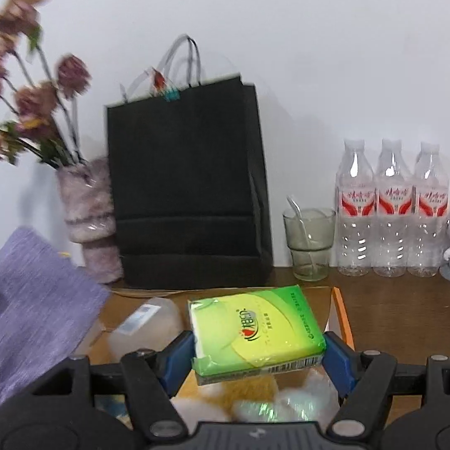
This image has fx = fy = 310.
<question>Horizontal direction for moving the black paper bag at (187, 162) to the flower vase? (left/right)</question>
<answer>Left.</answer>
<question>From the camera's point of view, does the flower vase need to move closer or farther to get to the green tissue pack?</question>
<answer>Closer.</answer>
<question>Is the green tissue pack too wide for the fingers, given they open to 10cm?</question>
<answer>No.</answer>
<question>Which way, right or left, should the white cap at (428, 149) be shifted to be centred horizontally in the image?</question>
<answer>Left.</answer>
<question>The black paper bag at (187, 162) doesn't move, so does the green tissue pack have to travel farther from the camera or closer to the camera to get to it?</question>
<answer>Farther.</answer>
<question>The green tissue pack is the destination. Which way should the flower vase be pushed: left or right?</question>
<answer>Right.</answer>
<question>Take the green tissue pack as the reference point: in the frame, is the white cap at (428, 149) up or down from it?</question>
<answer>Up.</answer>
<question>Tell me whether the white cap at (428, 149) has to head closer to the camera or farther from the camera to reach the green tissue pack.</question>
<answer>Closer.</answer>
